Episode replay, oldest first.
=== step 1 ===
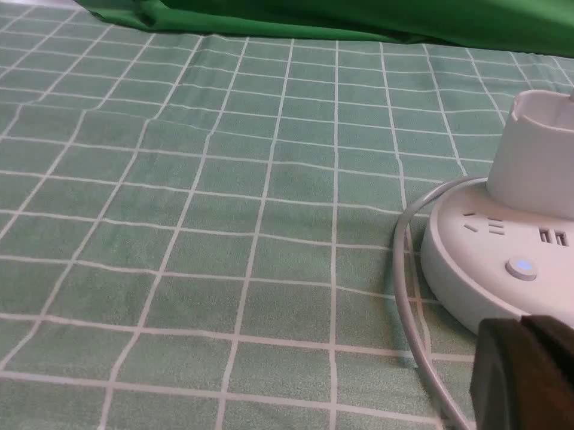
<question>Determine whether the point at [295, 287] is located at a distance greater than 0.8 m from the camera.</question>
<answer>No.</answer>
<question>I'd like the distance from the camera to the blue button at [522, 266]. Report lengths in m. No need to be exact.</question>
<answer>Around 0.27 m.</answer>
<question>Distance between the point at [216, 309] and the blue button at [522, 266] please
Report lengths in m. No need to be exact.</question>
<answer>Around 0.16 m.</answer>
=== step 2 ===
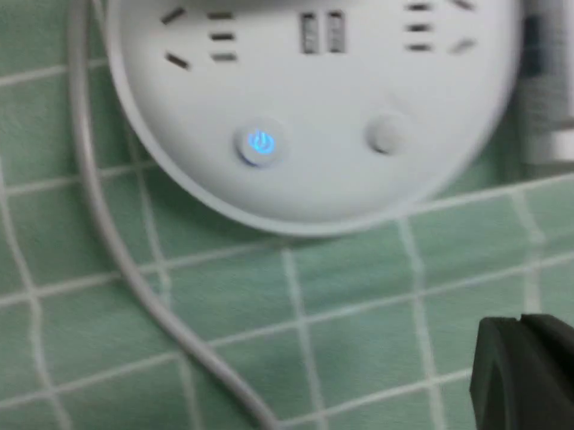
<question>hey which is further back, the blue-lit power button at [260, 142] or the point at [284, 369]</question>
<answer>The point at [284, 369].</answer>
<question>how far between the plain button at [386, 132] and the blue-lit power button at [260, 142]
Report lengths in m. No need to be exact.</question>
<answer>Around 0.04 m.</answer>
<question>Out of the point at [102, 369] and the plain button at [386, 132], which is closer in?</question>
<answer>The plain button at [386, 132].</answer>
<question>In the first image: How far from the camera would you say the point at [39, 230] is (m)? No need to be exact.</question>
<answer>Around 0.34 m.</answer>
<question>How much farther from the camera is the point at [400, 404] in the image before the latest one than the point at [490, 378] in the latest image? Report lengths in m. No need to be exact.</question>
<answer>0.14 m.</answer>
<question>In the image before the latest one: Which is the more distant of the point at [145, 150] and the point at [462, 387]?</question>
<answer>The point at [145, 150].</answer>
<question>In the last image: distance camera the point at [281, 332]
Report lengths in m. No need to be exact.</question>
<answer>Around 0.22 m.</answer>
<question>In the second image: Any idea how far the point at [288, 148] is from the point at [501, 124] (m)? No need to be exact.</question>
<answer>Around 0.09 m.</answer>
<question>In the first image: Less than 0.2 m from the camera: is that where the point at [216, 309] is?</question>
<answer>No.</answer>
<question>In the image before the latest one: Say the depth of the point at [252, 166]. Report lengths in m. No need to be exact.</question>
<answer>Around 0.40 m.</answer>
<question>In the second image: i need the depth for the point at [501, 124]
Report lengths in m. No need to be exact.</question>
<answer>Around 0.22 m.</answer>
